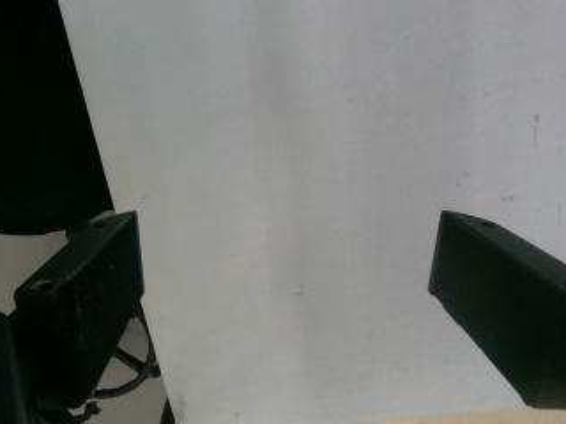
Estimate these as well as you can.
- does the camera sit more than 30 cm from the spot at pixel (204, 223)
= No.
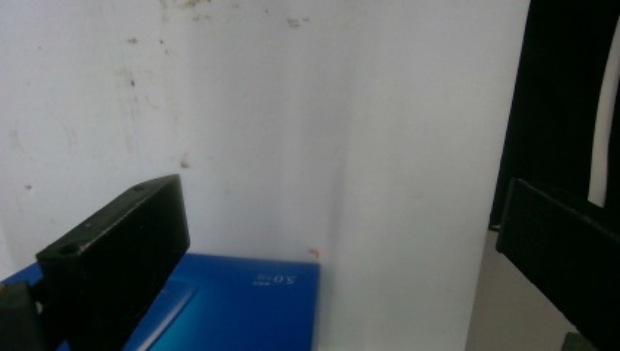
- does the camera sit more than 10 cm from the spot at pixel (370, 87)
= Yes.
